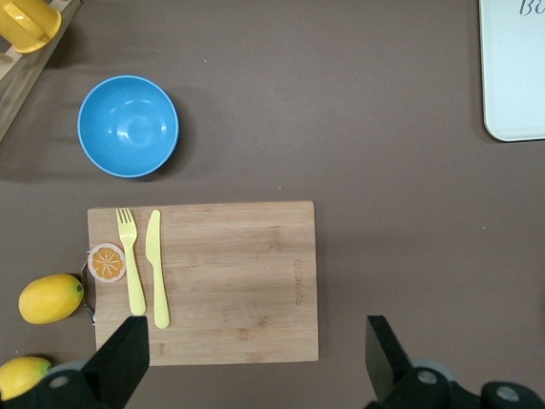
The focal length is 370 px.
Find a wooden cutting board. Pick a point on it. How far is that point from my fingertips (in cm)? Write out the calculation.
Where the fingertips would meet: pixel (258, 323), depth ~ 16.4 cm
Wooden cutting board: pixel (257, 334), depth ~ 54.1 cm
Ahead = object depth - fingertip depth = 54.1 - 16.4 = 37.7 cm
Right of the fingertips ~ -2.4 cm
Down from the fingertips ~ 15.8 cm
Straight-line distance = sqrt(ahead**2 + right**2 + down**2) = sqrt(37.7**2 + (-2.4)**2 + 15.8**2) = 40.9 cm
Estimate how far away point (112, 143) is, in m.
0.517
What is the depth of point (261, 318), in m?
0.540
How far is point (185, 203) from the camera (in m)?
0.545
